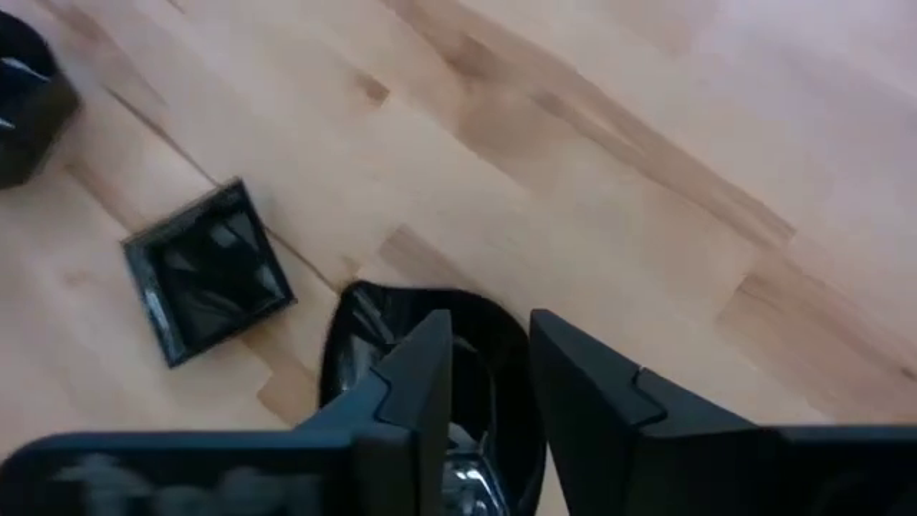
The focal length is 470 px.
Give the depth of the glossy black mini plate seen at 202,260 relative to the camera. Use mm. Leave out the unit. 210
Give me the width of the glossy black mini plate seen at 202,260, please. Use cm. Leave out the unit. 6.0
